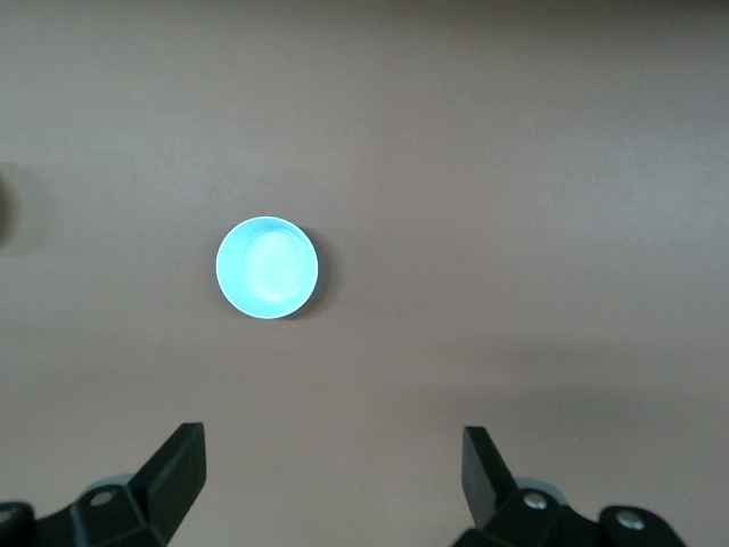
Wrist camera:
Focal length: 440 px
I want to know how far the surface at <320, 268> is from the camera.
Answer: 55.9 centimetres.
Let me know the depth of the surface at <24, 307>.
Answer: 57.0 centimetres.
What distance is the surface at <63, 251> from the camera at?
Answer: 56.3 centimetres.
Judge whether the surface at <134, 464> lies more than 100 centimetres away from the camera.
Answer: No.
